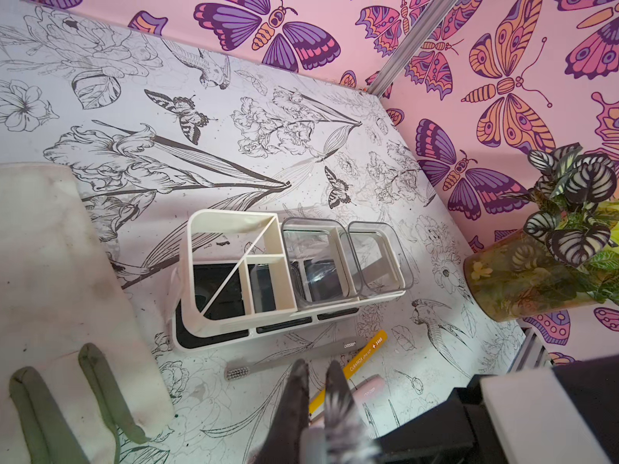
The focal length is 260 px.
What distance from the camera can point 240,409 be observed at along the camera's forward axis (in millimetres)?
250

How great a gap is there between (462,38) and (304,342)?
2.445 feet

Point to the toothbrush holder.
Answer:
[209, 341]

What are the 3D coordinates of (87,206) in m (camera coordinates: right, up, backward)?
(-0.218, 0.024, -0.264)

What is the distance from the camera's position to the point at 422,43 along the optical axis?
68.4 centimetres

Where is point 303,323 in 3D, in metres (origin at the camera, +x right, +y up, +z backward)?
(-0.007, -0.099, -0.303)

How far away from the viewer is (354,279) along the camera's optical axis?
0.260m

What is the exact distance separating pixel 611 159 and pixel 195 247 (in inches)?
27.05

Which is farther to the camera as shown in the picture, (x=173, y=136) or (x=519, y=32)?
(x=519, y=32)

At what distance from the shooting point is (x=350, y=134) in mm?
593

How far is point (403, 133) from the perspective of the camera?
77.2cm

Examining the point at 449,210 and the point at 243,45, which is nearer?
the point at 243,45

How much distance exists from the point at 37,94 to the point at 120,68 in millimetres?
105

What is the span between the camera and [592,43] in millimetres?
458

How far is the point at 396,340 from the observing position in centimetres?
38.4

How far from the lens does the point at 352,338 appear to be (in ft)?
1.119

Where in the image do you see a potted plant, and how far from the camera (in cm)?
[522, 277], 47.2 cm

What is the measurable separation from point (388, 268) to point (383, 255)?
0.016 meters

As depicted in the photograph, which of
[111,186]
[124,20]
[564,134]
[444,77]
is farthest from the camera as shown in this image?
[444,77]
